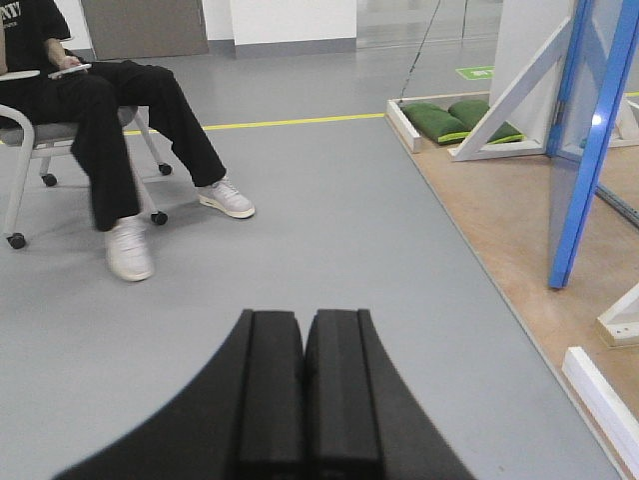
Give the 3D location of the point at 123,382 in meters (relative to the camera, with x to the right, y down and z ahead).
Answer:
(-0.465, 0.411, 1.256)

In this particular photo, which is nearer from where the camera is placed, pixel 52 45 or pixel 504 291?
pixel 504 291

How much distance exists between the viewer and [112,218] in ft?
5.192

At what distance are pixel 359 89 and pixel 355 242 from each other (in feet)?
5.713

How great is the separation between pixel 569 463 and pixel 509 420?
137mm

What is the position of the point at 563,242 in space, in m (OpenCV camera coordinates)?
(0.705, 0.062, 1.365)

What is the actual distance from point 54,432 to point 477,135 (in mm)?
1854

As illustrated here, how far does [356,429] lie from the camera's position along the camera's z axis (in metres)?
0.092

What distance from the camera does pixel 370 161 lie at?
2.274 m

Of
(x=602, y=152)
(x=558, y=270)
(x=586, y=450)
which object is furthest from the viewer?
(x=558, y=270)

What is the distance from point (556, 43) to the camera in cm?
193.1

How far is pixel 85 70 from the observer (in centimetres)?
158.9

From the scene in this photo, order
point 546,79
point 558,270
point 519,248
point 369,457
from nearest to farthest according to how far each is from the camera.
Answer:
point 369,457 < point 558,270 < point 519,248 < point 546,79

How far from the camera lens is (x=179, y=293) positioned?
5.085 ft

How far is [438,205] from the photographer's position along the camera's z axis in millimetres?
1905

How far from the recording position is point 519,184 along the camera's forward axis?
1.979m

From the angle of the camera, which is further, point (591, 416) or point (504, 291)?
point (504, 291)

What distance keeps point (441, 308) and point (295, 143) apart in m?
1.347

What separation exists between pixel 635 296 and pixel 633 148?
49.01 inches

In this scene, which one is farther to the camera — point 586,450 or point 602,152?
point 602,152

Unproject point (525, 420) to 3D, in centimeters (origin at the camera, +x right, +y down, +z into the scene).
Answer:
(48.6, 44.6, 110.4)

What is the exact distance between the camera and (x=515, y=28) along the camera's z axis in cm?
232.4

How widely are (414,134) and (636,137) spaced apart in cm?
96.4
